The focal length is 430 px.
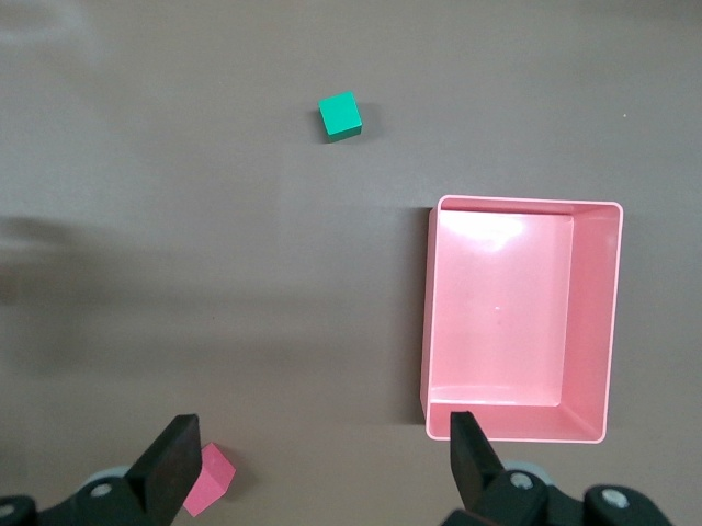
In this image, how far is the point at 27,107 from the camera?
2.043 ft

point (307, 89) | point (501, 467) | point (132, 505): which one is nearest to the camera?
point (132, 505)

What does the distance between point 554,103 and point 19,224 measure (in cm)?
82.4

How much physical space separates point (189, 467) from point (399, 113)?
1.913ft

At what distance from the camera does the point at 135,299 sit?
0.643 meters

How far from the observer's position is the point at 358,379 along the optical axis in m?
0.655

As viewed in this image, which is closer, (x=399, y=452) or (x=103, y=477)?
(x=103, y=477)

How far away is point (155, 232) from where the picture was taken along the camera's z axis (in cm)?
63.7

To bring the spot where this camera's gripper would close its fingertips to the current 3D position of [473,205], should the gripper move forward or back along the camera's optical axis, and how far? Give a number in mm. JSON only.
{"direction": "forward", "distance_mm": 436}

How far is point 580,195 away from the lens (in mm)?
639

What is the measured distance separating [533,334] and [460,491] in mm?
574

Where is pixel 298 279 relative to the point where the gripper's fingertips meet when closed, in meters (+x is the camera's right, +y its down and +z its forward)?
(-0.072, -0.037, 0.480)

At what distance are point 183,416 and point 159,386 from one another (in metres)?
0.579

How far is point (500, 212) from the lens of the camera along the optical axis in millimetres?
636

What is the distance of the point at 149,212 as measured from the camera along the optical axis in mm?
635

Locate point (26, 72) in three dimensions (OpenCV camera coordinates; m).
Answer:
(-0.481, -0.283, 0.619)

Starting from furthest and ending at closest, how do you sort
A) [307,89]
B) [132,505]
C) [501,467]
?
1. [307,89]
2. [501,467]
3. [132,505]

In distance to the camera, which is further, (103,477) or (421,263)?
(421,263)

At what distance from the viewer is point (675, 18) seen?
2.041ft

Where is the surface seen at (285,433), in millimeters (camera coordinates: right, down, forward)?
(-106, 263, 659)

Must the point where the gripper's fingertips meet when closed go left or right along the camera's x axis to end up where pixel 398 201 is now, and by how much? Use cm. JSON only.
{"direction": "right", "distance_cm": 7.8}

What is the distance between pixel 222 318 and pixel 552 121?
58.0 centimetres

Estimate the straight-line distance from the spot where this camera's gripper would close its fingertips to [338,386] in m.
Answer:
0.508

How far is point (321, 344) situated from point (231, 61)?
1.451 ft

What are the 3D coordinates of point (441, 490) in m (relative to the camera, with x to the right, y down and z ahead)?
(0.139, 0.358, 0.667)

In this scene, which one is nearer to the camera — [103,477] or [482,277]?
[103,477]

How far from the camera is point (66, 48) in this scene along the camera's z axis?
61.8 cm
